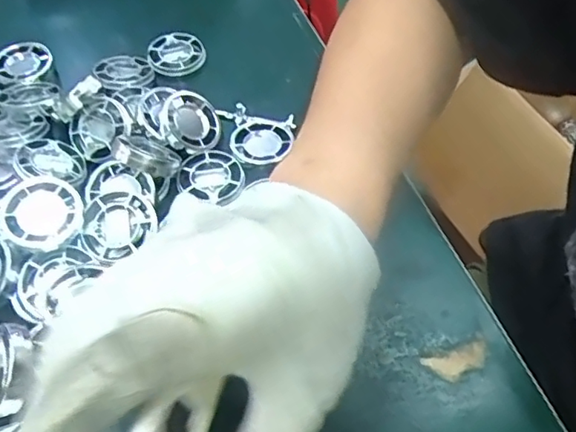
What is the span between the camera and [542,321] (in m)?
0.403

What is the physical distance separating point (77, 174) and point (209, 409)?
0.642ft

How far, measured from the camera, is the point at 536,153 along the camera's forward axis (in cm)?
74.2

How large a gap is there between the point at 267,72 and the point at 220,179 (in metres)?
0.108

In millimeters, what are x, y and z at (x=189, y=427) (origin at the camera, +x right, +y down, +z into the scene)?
(-32, 68, 190)

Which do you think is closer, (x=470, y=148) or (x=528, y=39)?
(x=528, y=39)

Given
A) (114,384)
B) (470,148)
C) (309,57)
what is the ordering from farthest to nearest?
(470,148) → (309,57) → (114,384)

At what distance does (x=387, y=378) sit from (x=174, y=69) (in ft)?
0.825

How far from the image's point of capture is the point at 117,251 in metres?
0.302

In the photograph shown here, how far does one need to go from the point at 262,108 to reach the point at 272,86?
27 mm

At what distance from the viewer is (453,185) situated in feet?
2.387

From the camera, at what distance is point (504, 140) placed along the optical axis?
72.9cm

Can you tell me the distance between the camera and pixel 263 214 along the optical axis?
0.744 feet

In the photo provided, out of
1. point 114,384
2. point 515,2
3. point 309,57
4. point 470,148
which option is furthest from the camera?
point 470,148

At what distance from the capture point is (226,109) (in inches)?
15.04

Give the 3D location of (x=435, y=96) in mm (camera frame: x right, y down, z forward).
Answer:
(87, -70, 349)

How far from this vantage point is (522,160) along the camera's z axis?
2.431ft

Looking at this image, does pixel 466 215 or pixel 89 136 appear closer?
pixel 89 136

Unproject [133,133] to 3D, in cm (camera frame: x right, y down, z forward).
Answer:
(-9.3, -4.9, 35.3)

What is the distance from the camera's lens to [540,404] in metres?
0.282

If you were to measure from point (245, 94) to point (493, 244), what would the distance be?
0.233 meters

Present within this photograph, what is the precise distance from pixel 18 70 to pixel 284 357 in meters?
0.308

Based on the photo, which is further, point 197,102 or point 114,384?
point 197,102
